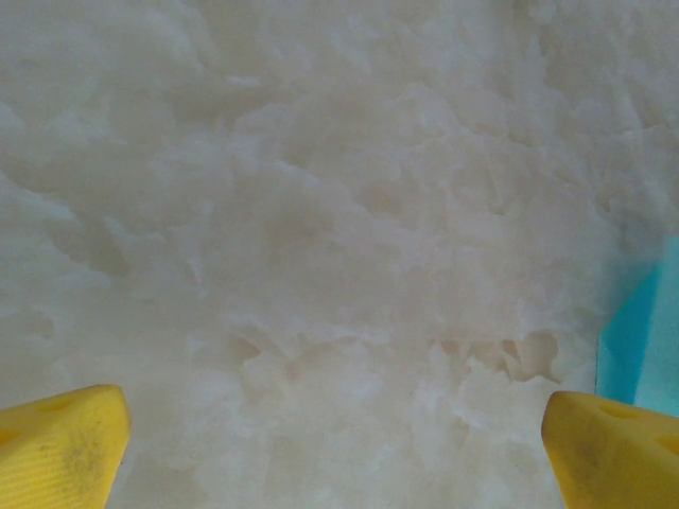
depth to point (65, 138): 5.6 in.
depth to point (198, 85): 6.5 in.
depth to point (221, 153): 6.5 in.
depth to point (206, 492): 5.8 in.
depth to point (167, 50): 6.3 in.
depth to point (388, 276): 7.4 in.
